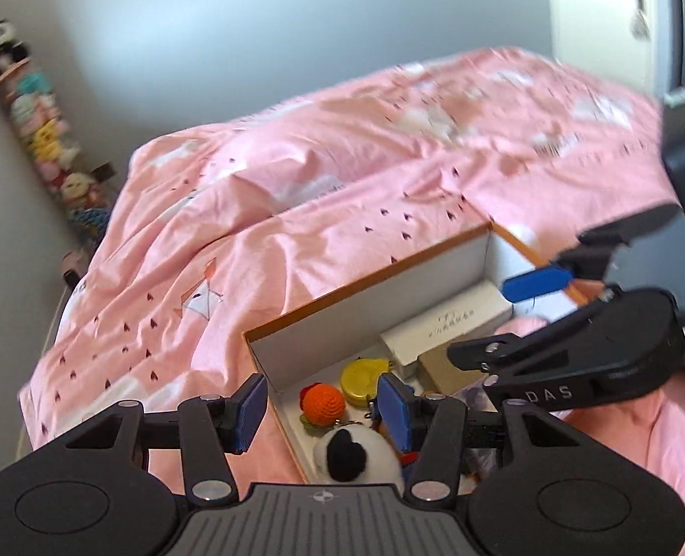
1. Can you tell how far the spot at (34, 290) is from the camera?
approx. 1.175 m
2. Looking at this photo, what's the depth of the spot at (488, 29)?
approx. 1.685 m
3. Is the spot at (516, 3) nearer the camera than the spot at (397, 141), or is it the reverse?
the spot at (397, 141)
